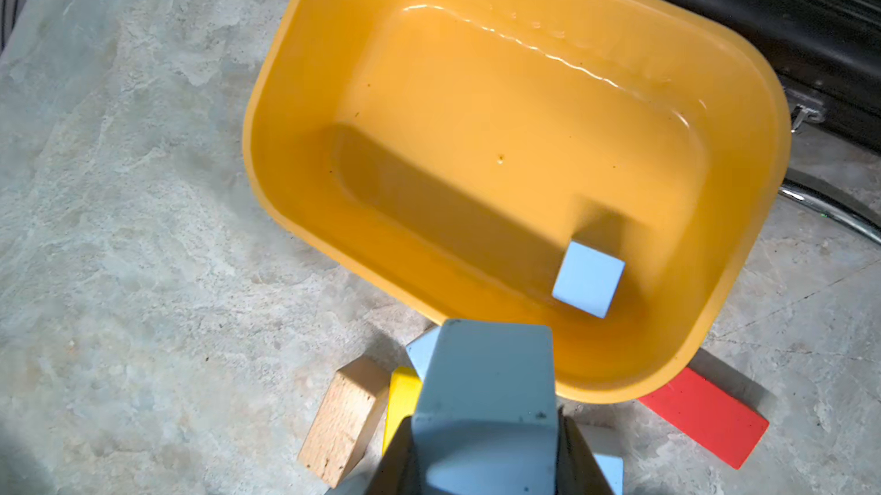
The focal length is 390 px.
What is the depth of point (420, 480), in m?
0.084
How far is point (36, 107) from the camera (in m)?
0.324
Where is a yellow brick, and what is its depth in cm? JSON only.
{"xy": [403, 380], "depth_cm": 24.0}
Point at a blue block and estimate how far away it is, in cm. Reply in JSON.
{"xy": [485, 418], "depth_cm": 7.5}
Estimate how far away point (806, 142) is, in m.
0.214
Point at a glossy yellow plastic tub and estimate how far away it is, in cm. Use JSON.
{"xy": [492, 107], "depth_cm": 24.4}
